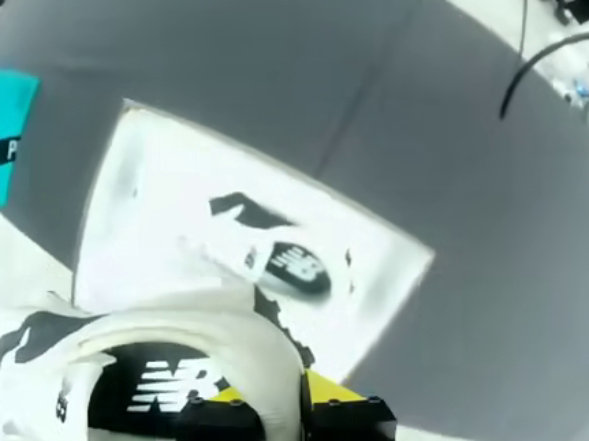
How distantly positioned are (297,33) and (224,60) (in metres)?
0.105

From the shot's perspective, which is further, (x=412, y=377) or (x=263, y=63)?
(x=412, y=377)

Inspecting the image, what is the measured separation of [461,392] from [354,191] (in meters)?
0.419

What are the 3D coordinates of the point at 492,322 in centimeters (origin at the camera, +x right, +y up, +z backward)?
(33.3, -15.7, -37.6)

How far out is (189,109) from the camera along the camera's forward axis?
1.188 feet

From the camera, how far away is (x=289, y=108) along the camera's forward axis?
14.01 inches

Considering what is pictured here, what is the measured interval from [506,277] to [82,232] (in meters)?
0.620

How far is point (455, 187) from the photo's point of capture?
13.95 inches

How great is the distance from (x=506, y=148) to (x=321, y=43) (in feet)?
0.996

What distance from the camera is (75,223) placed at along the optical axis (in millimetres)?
396

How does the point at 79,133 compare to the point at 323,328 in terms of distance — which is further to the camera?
the point at 79,133

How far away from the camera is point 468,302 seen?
37.5 cm

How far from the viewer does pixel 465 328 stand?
38.1 cm

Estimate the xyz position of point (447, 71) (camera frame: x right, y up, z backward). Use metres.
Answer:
(0.216, 0.222, -0.333)

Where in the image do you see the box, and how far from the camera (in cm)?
[164,202], 31.6 cm

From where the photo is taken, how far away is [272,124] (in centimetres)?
36.0

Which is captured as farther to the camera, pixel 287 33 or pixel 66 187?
pixel 66 187

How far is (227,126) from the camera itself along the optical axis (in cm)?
36.3
